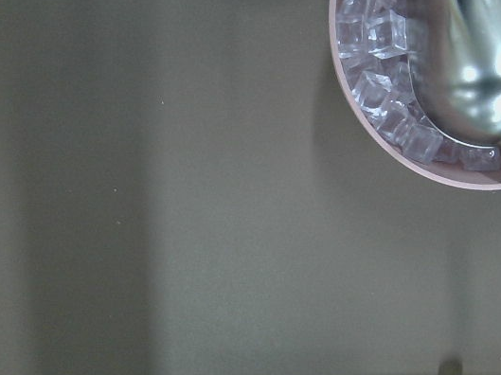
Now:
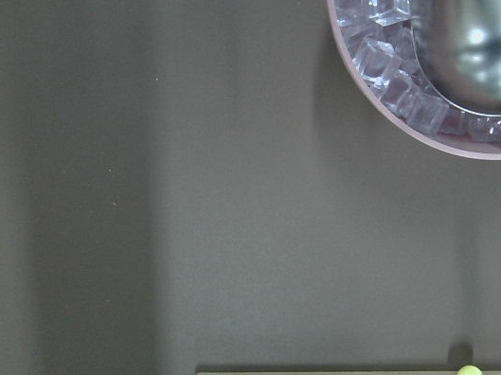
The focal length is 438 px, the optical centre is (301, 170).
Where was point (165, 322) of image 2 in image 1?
[165, 337]
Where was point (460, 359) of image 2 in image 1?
[450, 374]
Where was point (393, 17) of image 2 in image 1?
[391, 52]
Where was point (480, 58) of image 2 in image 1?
[473, 95]
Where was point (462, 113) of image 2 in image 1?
[455, 143]
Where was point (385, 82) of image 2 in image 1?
[383, 113]
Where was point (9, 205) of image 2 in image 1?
[16, 222]
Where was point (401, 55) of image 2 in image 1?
[398, 88]
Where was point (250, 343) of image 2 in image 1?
[248, 358]
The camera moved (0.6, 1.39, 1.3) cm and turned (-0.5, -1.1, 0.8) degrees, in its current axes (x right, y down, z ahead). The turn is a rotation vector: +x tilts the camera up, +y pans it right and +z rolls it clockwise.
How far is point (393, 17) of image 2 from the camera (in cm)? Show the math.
In image 1: (391, 52)
Lens distortion: small
With the camera's turn undone = (391, 52) rotated by (0.5, 1.1, -0.8) degrees = (398, 46)
Disparity in y = 46 - 17 = 29 px
Pixels from centre = 46 - 170 = -124 px
Depth = (focal length · move down - pixels from centre · move ahead) / disparity = (438 · 1.39 - (-124) · 1.3) / 29 = (608.82 - (-161.2)) / 29 = 770.02 / 29 = 26.6 cm
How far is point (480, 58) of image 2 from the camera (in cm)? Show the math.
In image 1: (473, 95)
Lens distortion: small
With the camera's turn undone = (473, 95) rotated by (0.5, 1.1, -0.8) degrees = (482, 88)
Disparity in y = 88 - 58 = 30 px
Pixels from centre = 88 - 170 = -82 px
Depth = (focal length · move down - pixels from centre · move ahead) / disparity = (438 · 1.39 - (-82) · 1.3) / 30 = (608.82 - (-106.6)) / 30 = 715.42 / 30 = 23.8 cm
